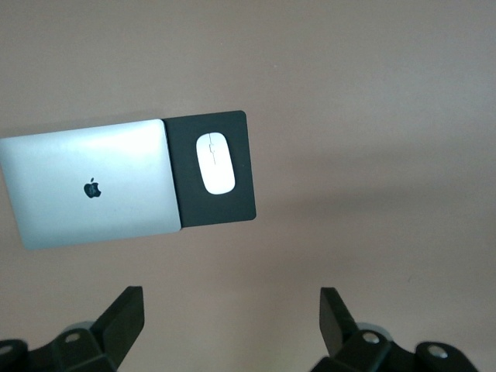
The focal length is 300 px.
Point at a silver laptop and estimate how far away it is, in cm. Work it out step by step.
Pixel: (97, 184)
Opposite edges: (9, 195), (171, 175)
Span in the image = sqrt((171 - 9)**2 + (195 - 175)**2) = 163 px
Physical span ~ 30.1 cm
Distance from the camera = focal length * physical span / span in the image = 300 * 30.1 / 163 = 55.4 cm
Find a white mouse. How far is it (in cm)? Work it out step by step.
Pixel: (212, 150)
Opposite edges: (209, 133), (221, 193)
Span in the image = sqrt((221 - 209)**2 + (193 - 133)**2) = 61 px
Physical span ~ 11.2 cm
Distance from the camera = focal length * physical span / span in the image = 300 * 11.2 / 61 = 55.1 cm
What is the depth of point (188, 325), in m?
0.62
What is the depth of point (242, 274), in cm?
60.6
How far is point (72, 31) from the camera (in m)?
0.52
